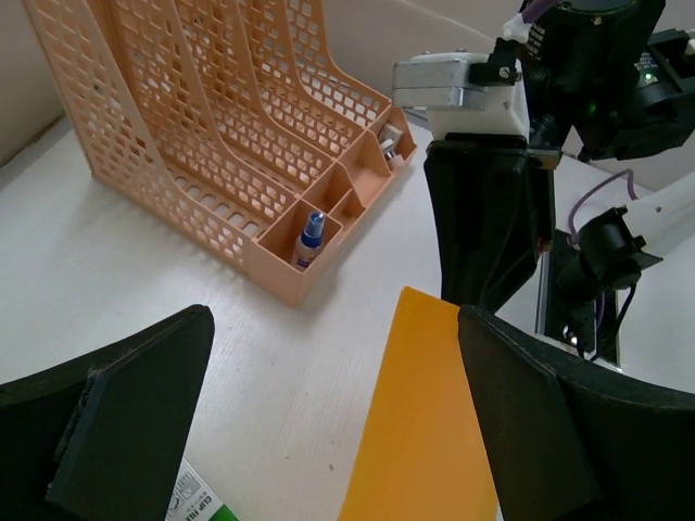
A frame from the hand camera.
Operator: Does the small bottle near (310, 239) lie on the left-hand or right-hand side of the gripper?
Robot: left
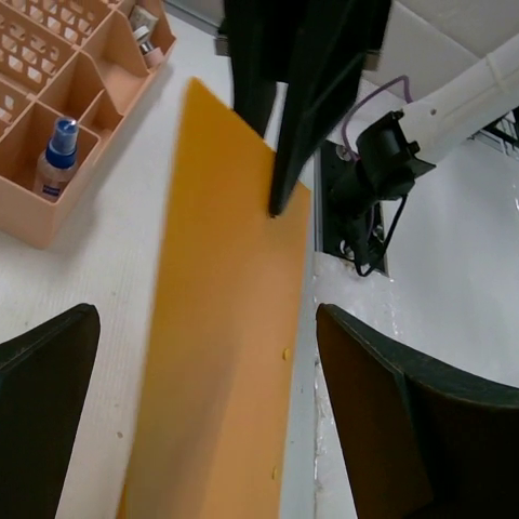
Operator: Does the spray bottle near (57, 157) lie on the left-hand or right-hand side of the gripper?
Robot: left
